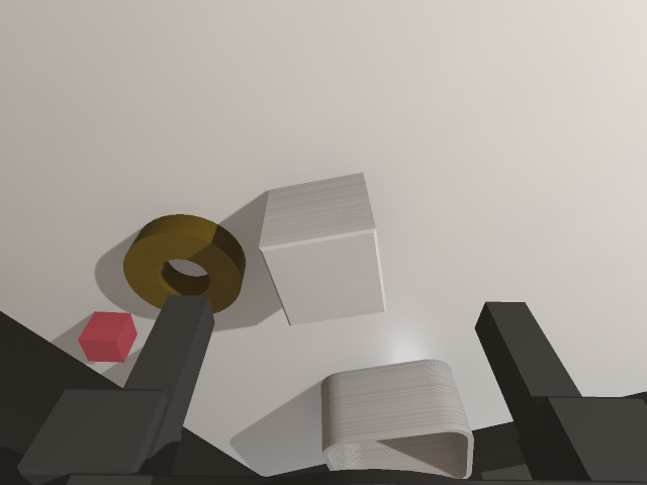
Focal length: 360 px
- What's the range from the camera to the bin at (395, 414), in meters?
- 0.287 m
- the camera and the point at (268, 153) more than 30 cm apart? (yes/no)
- No
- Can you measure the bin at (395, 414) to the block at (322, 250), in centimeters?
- 18.8 cm
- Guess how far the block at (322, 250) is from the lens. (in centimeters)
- 16.7 cm
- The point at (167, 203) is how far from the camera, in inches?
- 8.4 in
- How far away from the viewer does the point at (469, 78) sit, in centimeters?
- 17.5 cm
